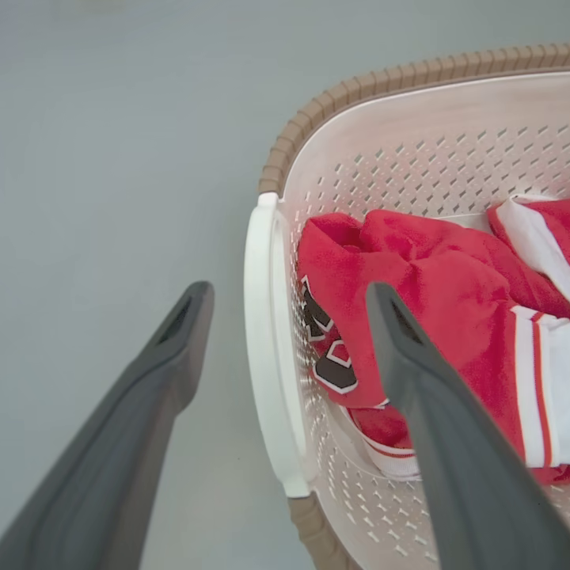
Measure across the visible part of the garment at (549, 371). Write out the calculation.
Real size: about 17.1 cm
Edges: (520, 201), (569, 481)
Size in pixels = sqrt((569 - 520)^2 + (481 - 201)^2) = 284 px
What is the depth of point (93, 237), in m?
0.307
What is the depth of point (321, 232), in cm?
22.2
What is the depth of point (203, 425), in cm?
26.5
